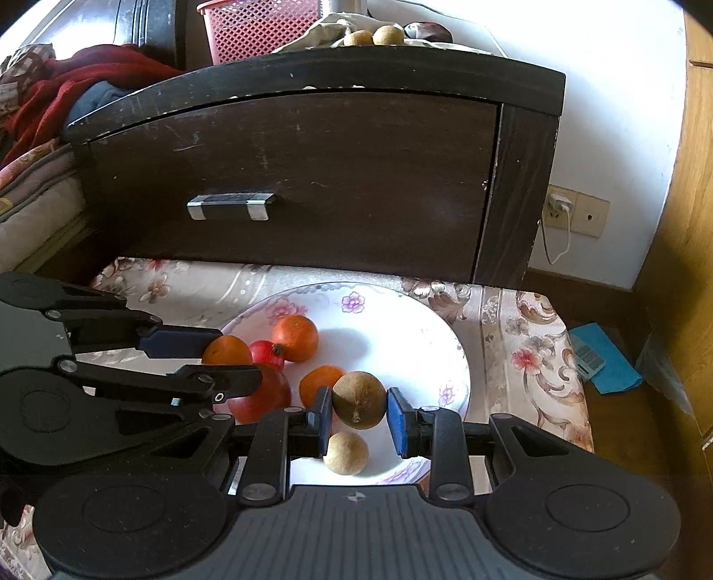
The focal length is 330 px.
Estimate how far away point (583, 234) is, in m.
0.580
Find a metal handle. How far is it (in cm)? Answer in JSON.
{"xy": [221, 206], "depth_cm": 27.5}
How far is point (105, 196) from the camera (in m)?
0.317
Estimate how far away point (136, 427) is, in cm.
8.7
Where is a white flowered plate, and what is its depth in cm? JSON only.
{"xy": [377, 331], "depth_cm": 25.7}
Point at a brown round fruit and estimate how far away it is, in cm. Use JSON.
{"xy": [360, 393], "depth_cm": 13.5}
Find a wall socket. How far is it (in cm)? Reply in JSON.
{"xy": [590, 212], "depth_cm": 54.6}
